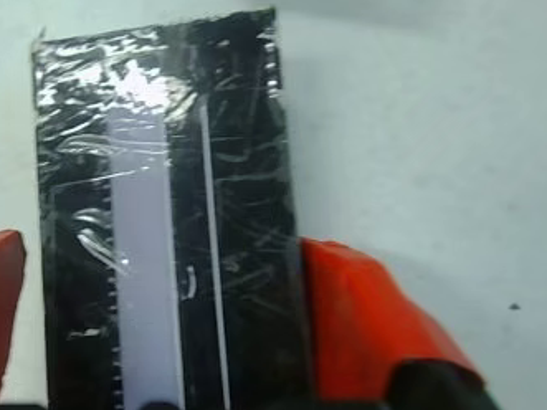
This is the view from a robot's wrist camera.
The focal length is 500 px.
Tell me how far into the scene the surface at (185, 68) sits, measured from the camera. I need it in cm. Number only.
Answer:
12.1
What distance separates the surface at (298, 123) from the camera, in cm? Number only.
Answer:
16.2
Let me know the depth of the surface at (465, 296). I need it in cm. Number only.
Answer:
15.1
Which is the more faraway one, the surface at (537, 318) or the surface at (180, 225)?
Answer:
surface at (537, 318)
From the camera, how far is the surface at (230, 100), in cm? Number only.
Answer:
12.0
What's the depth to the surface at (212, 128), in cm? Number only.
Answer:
11.8
